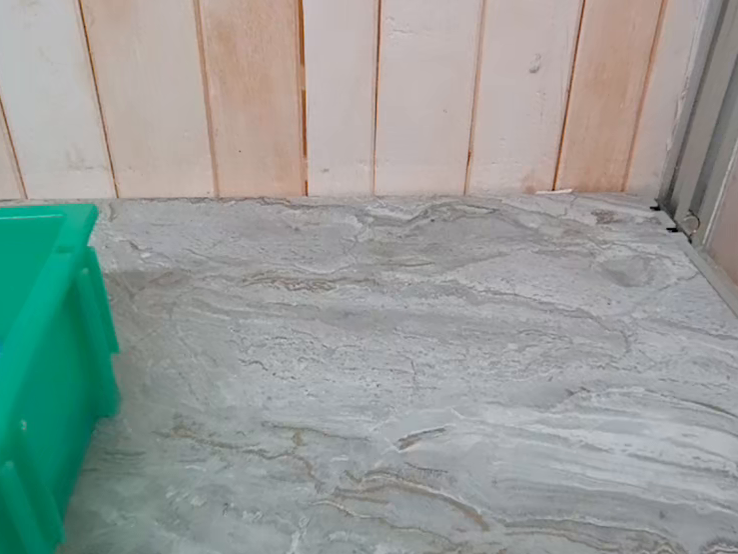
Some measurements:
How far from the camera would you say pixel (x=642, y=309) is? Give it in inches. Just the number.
14.3
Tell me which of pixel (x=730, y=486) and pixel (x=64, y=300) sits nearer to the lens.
pixel (x=64, y=300)
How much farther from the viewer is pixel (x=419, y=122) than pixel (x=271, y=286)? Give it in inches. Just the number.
4.3
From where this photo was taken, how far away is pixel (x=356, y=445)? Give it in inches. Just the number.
11.0
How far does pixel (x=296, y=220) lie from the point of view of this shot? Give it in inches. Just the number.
17.2
